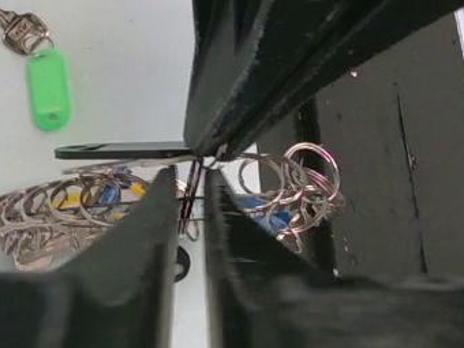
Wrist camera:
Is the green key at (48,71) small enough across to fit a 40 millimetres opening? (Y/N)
Y
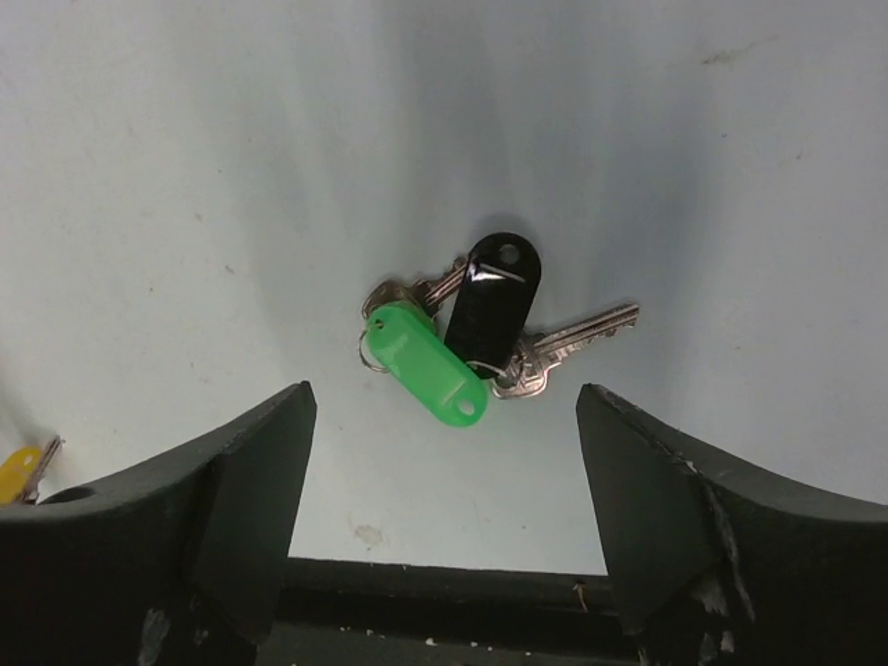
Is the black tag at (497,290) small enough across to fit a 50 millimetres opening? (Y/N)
Y
